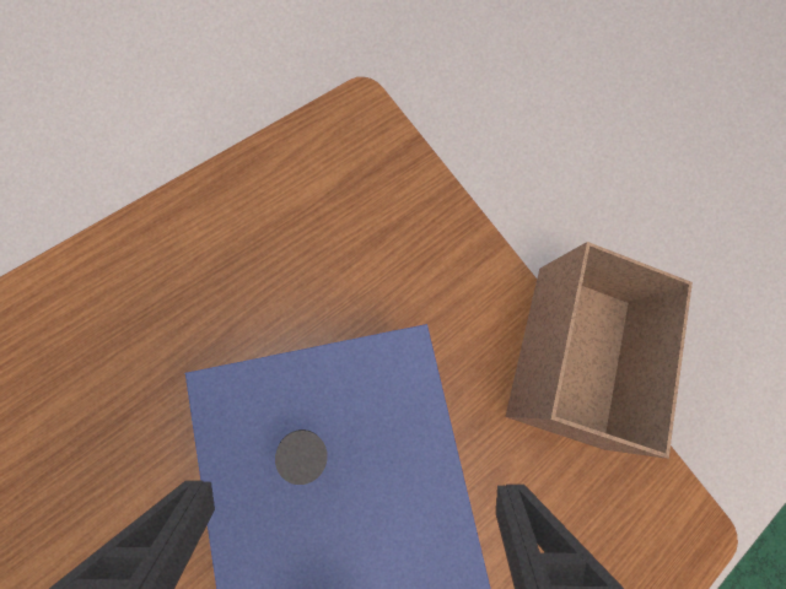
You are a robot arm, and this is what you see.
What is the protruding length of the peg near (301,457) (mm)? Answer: 12 mm
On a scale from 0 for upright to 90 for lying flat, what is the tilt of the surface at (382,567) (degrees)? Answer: 90 deg
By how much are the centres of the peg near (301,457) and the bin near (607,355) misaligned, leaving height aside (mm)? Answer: 154 mm
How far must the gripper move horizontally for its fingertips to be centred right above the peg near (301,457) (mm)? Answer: 10 mm
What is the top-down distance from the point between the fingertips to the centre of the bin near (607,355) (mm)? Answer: 145 mm
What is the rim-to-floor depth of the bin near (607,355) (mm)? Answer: 46 mm
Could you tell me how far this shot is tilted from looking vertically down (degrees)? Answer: 17 deg
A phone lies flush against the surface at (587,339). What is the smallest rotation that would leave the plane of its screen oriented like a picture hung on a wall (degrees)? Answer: 90 deg
